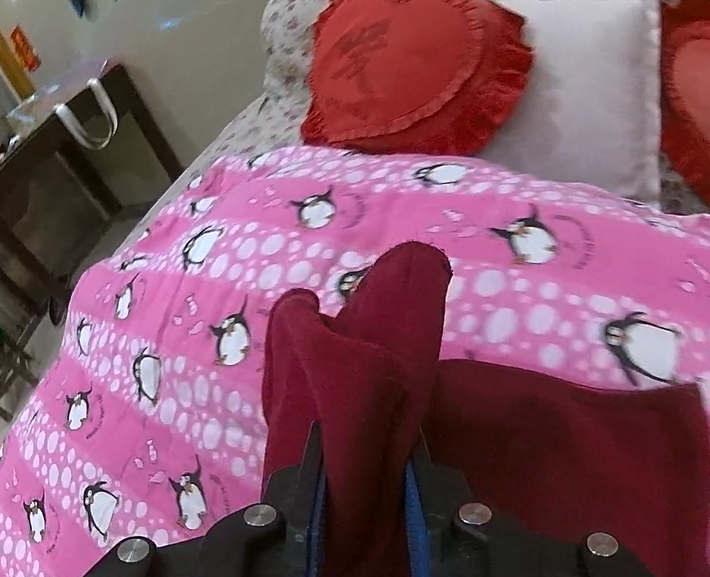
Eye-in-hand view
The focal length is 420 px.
Please tell me the depth of the cloth at <569, 443> as seen from the camera.
Around 15.3 cm
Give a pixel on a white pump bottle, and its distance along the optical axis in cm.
No white pump bottle in view, so I can't say.
Estimate the distance from the camera to the dark desk.
Around 116.3 cm
Report the depth value at the blanket at <557, 282>.
Around 24.4 cm
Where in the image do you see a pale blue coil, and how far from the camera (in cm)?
I can't see the pale blue coil here.
